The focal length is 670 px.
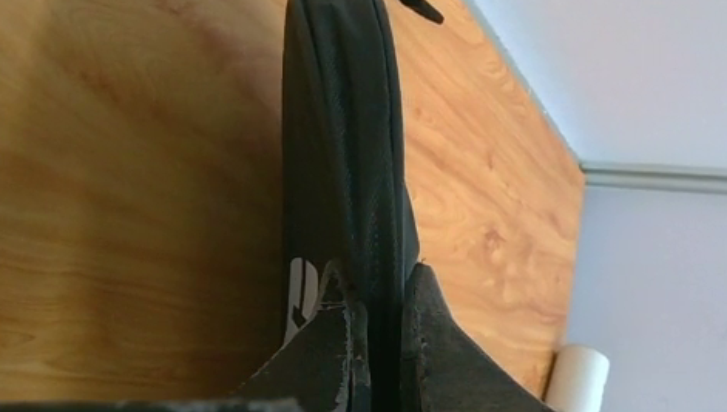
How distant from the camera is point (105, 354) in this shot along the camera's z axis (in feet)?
0.744

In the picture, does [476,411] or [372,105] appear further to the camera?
[372,105]

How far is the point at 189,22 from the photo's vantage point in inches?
9.71

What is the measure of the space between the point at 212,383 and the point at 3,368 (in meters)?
0.093

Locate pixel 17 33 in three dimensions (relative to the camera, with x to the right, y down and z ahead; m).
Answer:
(-0.097, -0.049, 0.190)

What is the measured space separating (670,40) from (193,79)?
43.4 centimetres

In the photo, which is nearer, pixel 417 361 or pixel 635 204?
pixel 417 361

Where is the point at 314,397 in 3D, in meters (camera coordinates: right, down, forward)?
(-0.006, 0.022, 0.078)

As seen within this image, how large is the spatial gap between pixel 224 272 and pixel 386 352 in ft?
0.598

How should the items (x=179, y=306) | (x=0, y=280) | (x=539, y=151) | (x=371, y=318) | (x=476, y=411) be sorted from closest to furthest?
1. (x=476, y=411)
2. (x=371, y=318)
3. (x=0, y=280)
4. (x=179, y=306)
5. (x=539, y=151)

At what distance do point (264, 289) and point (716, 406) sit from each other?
30.12 inches

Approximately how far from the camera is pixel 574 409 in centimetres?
76.1

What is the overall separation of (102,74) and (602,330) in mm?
846

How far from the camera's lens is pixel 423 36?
0.423 meters

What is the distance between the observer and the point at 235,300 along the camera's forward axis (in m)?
0.284

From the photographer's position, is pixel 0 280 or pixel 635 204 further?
pixel 635 204

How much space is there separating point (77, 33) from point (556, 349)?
0.745 metres

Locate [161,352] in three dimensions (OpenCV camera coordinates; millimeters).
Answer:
(-74, 54, 249)

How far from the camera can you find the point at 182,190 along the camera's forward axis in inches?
9.91

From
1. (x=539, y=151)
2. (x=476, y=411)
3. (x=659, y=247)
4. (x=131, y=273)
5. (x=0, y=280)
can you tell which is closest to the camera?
(x=476, y=411)

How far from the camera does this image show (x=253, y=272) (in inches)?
11.55

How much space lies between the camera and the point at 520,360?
696mm

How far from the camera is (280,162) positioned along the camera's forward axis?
0.301 metres
